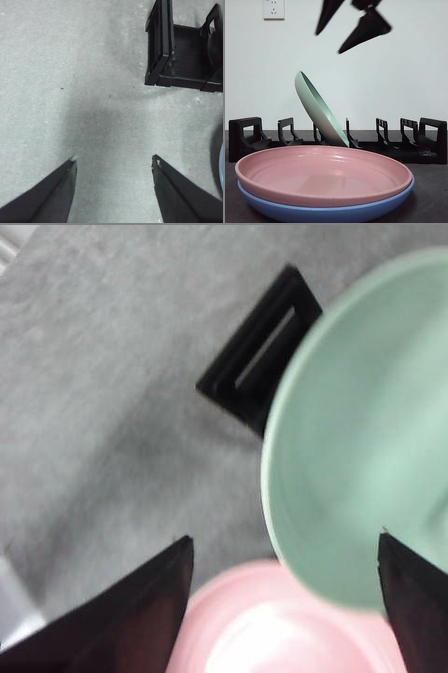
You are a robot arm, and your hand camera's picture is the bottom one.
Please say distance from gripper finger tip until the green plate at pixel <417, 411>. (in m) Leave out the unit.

0.155

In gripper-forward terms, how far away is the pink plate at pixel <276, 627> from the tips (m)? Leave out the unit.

0.151

